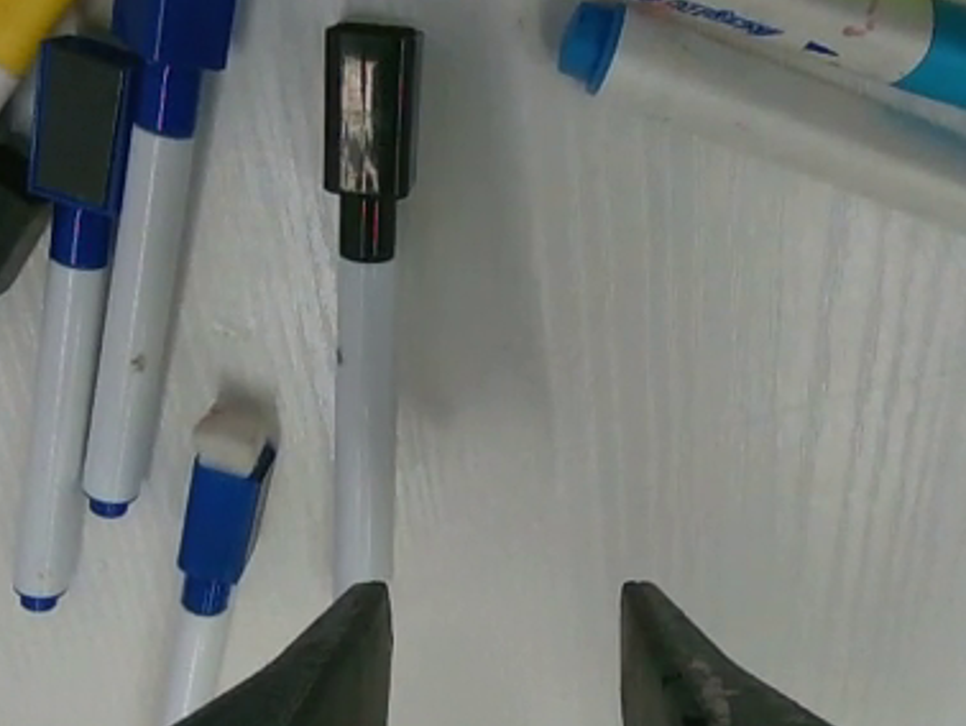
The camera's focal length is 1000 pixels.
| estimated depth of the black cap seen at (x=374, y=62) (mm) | 138 |
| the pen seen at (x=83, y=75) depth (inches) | 5.5 |
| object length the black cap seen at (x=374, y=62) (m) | 0.034 |
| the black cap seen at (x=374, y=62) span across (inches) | 0.5 |
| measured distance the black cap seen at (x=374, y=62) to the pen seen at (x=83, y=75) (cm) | 4.2 |
